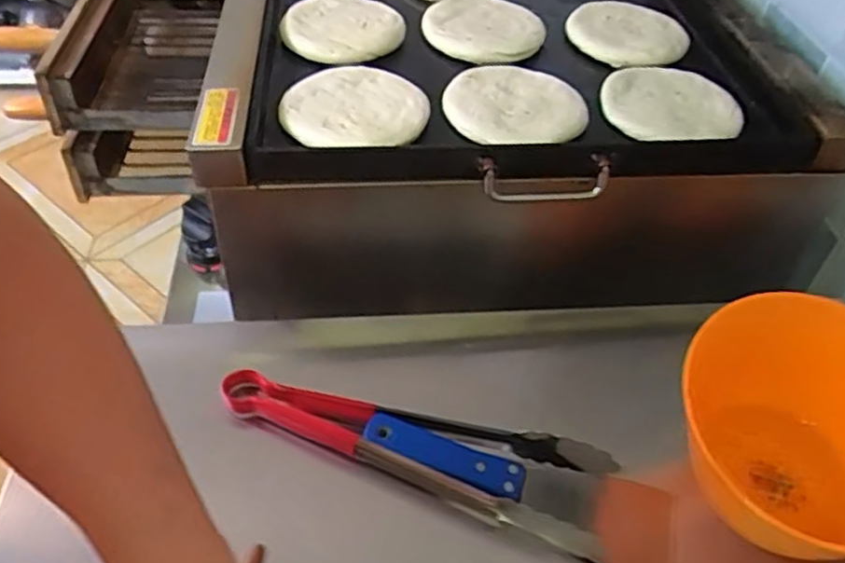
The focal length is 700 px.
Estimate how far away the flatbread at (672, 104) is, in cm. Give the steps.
Edges: (600, 104), (739, 105)
Real size ≈ 13.5 cm
Apparent size = √((739 − 600)² + (105 − 104)²) = 139 px
Distance = focal length × real size ÷ apparent size = 700 × 13.5 ÷ 139 = 68.0 cm
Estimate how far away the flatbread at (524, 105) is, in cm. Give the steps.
Edges: (441, 104), (587, 105)
Real size ≈ 13.7 cm
Apparent size = √((587 − 441)² + (105 − 104)²) = 146 px
Distance = focal length × real size ÷ apparent size = 700 × 13.7 ÷ 146 = 65.7 cm
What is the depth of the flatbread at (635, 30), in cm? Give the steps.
Edges: (565, 34), (688, 35)
Real size ≈ 13.9 cm
Apparent size = √((688 − 565)² + (35 − 34)²) = 123 px
Distance = focal length × real size ÷ apparent size = 700 × 13.9 ÷ 123 = 79.1 cm
